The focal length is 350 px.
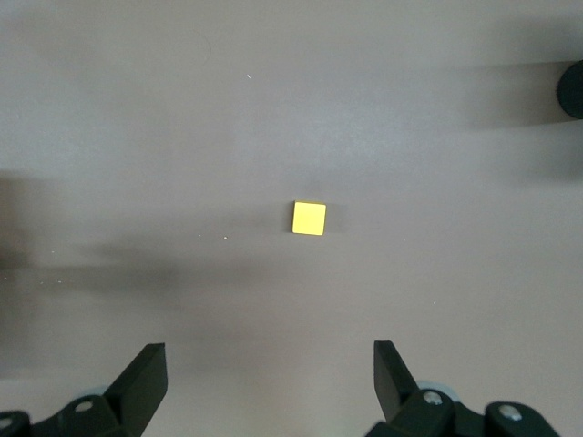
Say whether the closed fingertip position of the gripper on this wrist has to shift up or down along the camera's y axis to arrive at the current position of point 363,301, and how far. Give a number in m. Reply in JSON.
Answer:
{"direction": "down", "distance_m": 0.087}

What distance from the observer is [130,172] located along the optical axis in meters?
0.60

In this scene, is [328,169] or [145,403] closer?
[145,403]

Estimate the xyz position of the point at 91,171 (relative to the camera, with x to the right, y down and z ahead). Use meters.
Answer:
(-0.348, -0.083, 0.602)

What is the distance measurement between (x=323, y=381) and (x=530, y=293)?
0.41 m

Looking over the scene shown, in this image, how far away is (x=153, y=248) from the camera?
2.035 ft

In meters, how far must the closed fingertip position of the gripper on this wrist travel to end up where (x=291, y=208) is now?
0.45

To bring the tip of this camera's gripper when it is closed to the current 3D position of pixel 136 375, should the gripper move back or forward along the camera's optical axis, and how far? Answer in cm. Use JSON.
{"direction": "back", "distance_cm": 4.3}

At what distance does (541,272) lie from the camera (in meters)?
0.62

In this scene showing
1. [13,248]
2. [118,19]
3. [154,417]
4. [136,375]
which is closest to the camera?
[136,375]

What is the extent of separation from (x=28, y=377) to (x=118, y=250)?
309 millimetres

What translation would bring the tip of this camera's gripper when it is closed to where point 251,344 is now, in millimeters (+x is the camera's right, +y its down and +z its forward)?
(-66, 168, 480)

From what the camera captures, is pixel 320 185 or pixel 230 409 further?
pixel 230 409

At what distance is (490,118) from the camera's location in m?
0.58

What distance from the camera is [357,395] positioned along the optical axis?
25.84 inches

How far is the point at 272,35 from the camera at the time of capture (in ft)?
1.86

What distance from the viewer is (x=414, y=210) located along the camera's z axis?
60.6cm

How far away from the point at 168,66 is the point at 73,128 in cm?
19.4

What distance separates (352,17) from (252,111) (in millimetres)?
220

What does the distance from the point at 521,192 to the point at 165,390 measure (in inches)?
24.76

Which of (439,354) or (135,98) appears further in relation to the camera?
(439,354)

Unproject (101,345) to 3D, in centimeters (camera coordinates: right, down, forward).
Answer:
(-35.6, 23.3, 64.7)

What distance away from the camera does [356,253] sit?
2.026ft

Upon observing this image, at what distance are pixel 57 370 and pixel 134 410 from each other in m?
0.70

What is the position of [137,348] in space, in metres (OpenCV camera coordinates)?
(-0.290, 0.238, 0.648)

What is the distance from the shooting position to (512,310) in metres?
0.63

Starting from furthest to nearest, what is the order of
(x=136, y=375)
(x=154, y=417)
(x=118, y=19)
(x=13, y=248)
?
1. (x=154, y=417)
2. (x=13, y=248)
3. (x=118, y=19)
4. (x=136, y=375)
